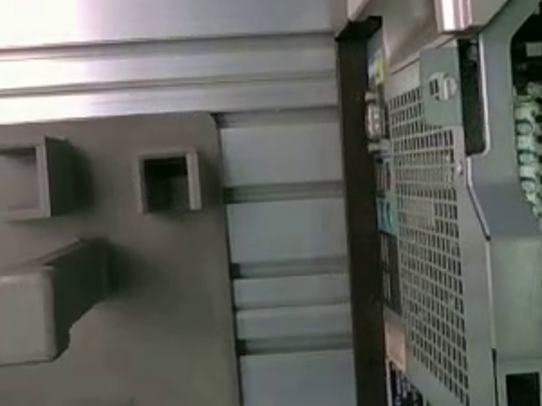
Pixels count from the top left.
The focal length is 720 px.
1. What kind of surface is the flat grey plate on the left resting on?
A grooved, silvery metal surface
2. What's the range from the camera to the spot near (121, 345) (mm)?
Estimated at 369 mm.
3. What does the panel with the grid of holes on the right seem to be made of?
It seems to be made of metal.
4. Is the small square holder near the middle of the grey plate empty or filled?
It looks empty, with a dark hollow inside.
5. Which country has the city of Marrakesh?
Morocco
